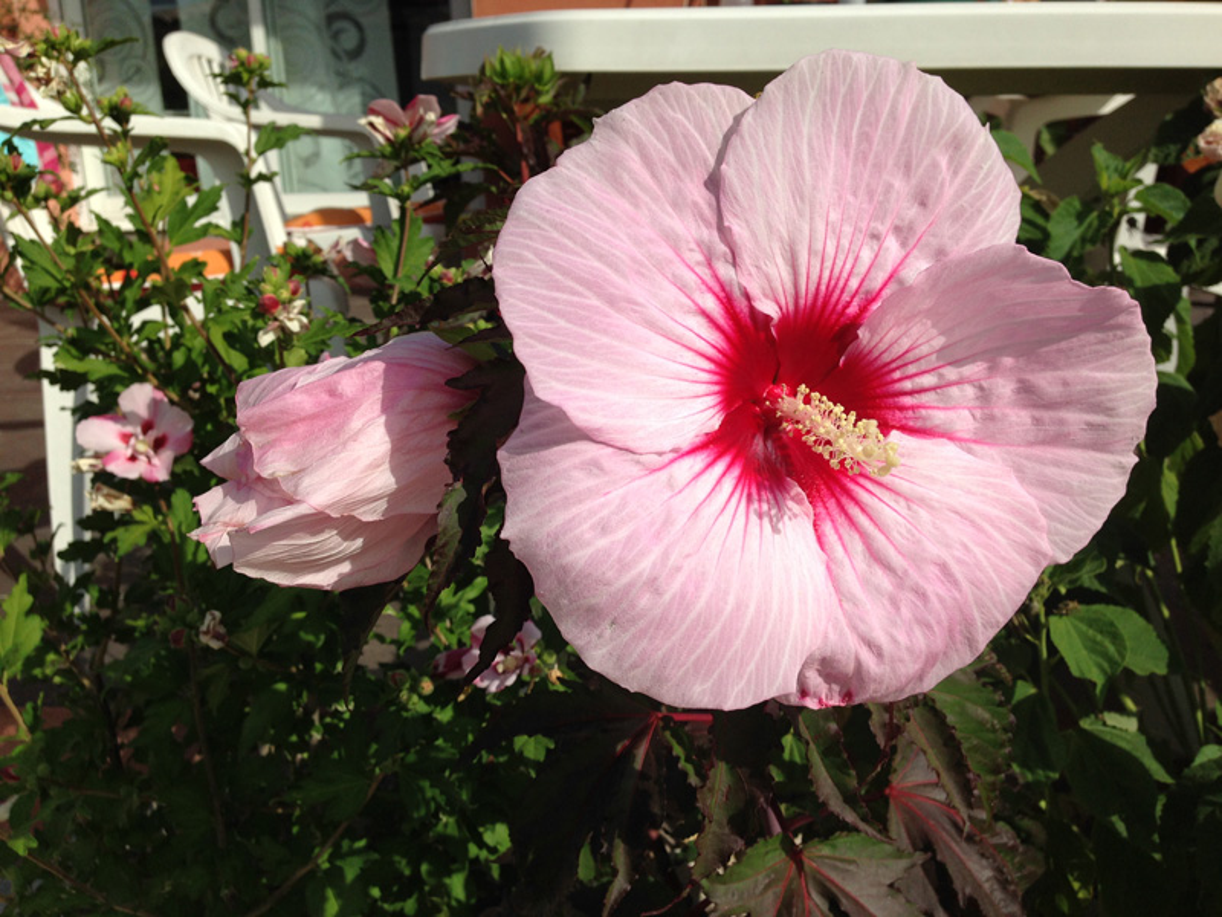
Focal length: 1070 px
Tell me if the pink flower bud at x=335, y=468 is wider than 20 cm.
No.
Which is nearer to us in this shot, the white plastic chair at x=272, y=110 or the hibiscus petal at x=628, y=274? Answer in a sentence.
The hibiscus petal is in front.
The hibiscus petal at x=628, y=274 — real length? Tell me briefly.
Looks like 11.7 cm.
